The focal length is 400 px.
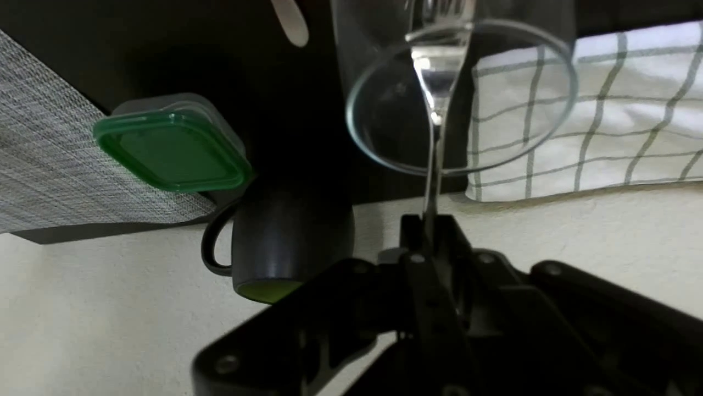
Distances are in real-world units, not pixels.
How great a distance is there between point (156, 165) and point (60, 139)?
0.109 m

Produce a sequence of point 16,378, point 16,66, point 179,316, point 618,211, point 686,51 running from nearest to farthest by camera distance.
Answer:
1. point 686,51
2. point 16,66
3. point 618,211
4. point 179,316
5. point 16,378

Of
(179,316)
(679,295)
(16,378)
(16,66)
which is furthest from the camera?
(16,378)

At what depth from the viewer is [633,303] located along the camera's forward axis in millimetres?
105

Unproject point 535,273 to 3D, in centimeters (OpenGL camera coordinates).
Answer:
(5.5, -2.2, -12.2)

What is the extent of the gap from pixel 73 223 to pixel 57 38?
320 mm

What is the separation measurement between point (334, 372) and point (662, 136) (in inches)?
11.21

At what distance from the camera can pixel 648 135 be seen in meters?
0.274

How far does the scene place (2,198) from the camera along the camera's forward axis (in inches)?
17.07

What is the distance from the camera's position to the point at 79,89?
0.281 meters

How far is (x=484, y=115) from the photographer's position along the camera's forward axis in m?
0.266

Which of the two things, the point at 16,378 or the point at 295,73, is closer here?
the point at 295,73

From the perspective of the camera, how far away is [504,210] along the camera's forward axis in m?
0.378

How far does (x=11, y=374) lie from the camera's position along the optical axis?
0.473 m

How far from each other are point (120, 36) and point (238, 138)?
0.099m

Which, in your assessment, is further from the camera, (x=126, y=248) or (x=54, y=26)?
(x=126, y=248)

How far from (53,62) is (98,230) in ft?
1.010

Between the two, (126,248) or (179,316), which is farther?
(126,248)

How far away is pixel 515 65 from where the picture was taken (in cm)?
23.4

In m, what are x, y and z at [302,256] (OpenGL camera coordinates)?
(-0.039, -0.042, -0.301)

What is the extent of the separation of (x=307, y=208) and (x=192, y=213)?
0.174 m

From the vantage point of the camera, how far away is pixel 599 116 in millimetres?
262

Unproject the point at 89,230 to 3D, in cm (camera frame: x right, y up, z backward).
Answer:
(-33.4, -3.9, -50.9)
